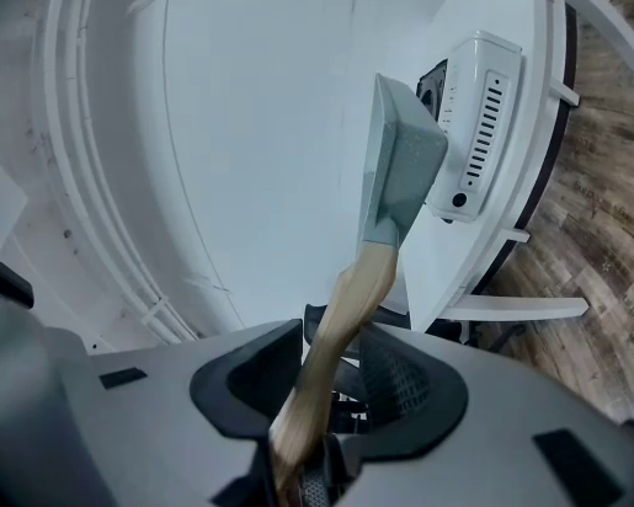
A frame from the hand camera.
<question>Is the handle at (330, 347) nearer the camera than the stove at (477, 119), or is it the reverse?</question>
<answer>The handle.</answer>
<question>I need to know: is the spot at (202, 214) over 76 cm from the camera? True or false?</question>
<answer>True.</answer>
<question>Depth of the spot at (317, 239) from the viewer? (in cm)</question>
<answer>Roughly 112.4 cm.</answer>
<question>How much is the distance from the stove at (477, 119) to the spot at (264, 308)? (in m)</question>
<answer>Roughly 2.020 m.</answer>
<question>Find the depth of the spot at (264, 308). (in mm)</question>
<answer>Roughly 1879 mm.</answer>
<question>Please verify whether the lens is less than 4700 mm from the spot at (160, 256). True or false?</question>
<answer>True.</answer>
